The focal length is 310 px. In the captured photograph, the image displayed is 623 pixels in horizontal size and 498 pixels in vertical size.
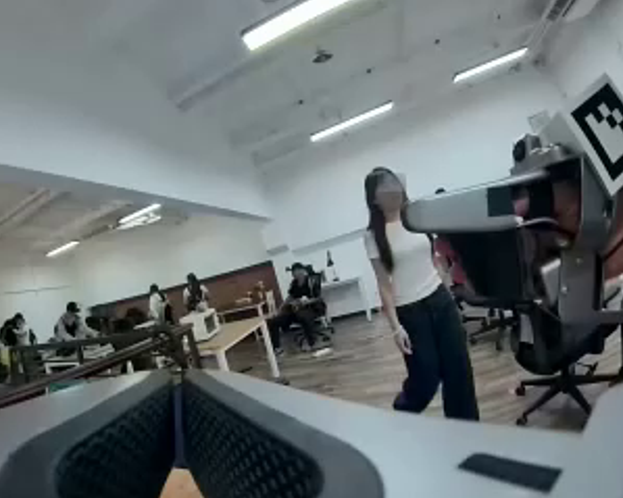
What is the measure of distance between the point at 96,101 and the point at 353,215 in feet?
14.74

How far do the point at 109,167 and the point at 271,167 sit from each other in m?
4.13

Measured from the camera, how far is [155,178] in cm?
237.3

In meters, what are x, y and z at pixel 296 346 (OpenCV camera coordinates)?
(-0.172, 1.480, 4.846)

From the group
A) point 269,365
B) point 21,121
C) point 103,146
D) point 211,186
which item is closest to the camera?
point 21,121

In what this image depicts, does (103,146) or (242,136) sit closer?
(103,146)

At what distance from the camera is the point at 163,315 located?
15.586ft

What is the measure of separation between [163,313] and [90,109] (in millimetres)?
3816

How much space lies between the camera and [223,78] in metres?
3.07

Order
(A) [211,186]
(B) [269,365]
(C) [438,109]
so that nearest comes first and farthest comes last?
(A) [211,186], (B) [269,365], (C) [438,109]

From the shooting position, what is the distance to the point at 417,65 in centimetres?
450.3

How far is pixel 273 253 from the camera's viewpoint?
5.81 meters

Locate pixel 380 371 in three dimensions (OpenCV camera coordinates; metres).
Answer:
(0.735, 1.225, 3.305)

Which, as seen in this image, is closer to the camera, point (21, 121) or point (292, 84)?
point (21, 121)

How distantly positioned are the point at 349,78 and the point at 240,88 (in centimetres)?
161.3

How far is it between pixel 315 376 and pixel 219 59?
366.2cm

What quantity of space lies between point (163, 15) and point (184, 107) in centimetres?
121.6

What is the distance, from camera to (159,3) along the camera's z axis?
1953 mm

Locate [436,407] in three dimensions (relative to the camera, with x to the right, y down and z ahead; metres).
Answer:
(0.963, 1.128, 2.326)

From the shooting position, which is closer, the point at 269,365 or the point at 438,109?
the point at 269,365

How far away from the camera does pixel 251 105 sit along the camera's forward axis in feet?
13.27

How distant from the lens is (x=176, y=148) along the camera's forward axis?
285.2 centimetres

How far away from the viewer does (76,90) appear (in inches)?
62.99
